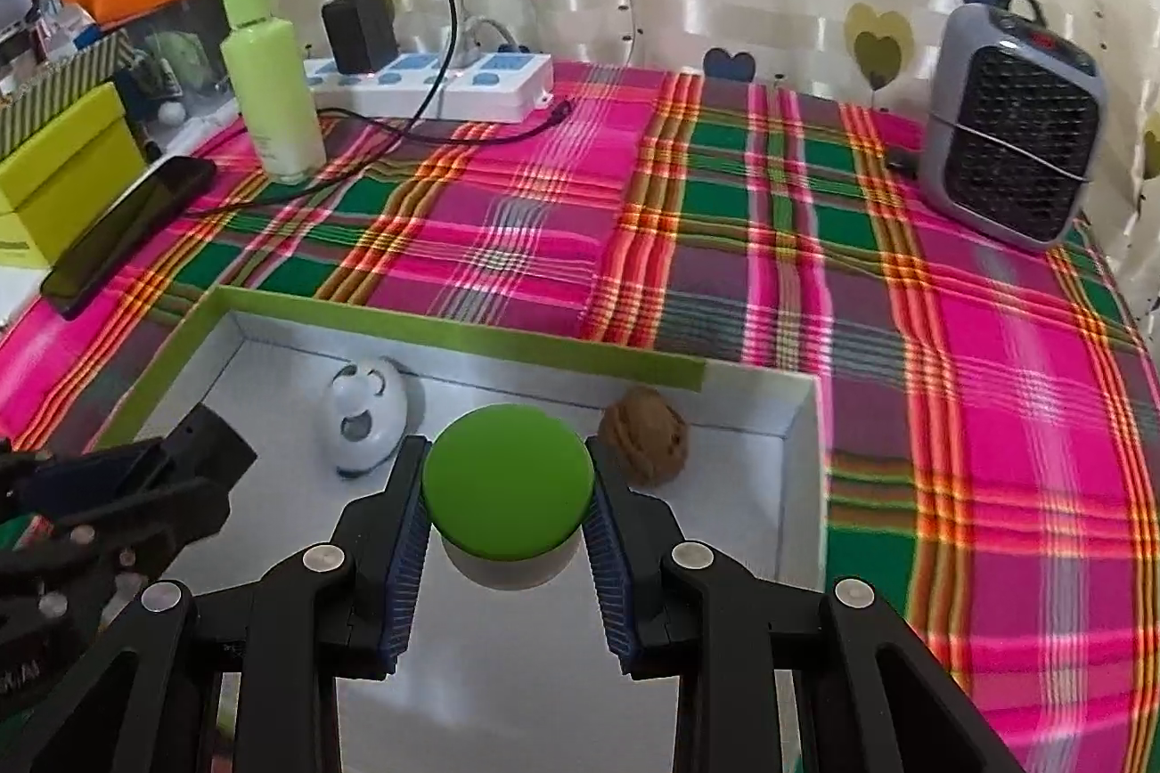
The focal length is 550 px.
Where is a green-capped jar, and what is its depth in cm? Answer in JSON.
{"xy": [510, 484], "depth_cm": 10.0}
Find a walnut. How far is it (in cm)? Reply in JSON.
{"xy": [645, 435], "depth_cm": 15.8}
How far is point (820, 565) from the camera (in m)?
0.109
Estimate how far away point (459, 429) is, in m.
0.109
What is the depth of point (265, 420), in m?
0.208
